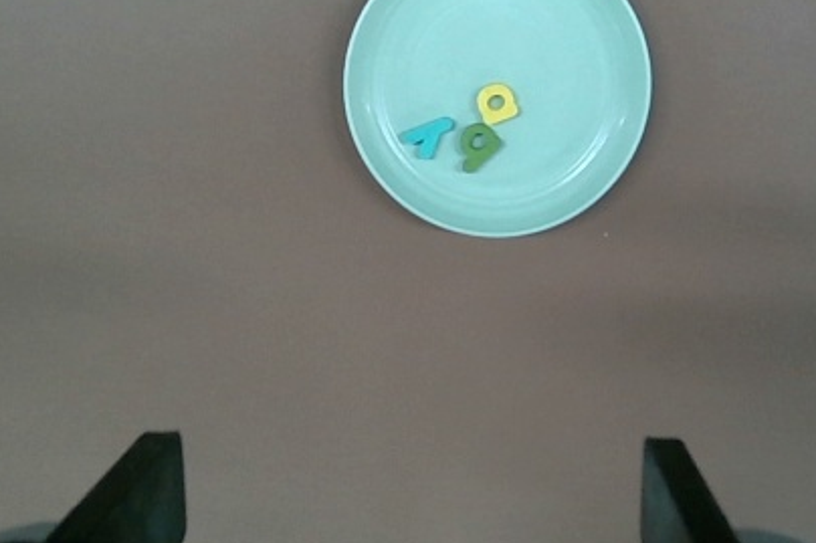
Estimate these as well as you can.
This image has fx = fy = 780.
Input: how much left or right till im lined up with the blue plate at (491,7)
(A) right: 3 centimetres (B) left: 3 centimetres
Output: A
Input: Along the line the hand is pointing, how far ahead of the fingertips does the blue plate lie?
(A) 61 centimetres (B) 22 centimetres (C) 37 centimetres (D) 13 centimetres
Output: C
Input: Looking at the wrist camera feed, what's the up/down separation between the blue plate and the gripper's pointing line?
(A) down: 13 centimetres (B) up: 13 centimetres
Output: B
